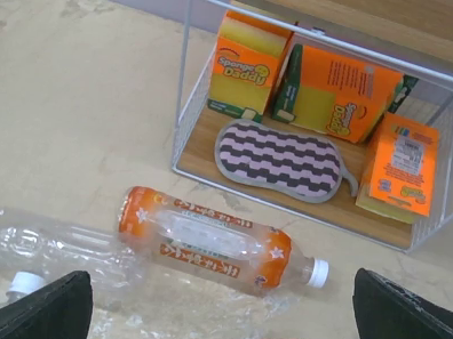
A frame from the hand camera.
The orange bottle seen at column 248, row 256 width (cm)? about 6.9 centimeters
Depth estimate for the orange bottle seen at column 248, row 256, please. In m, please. about 0.445 meters
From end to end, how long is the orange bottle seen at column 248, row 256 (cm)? about 21.7 centimeters
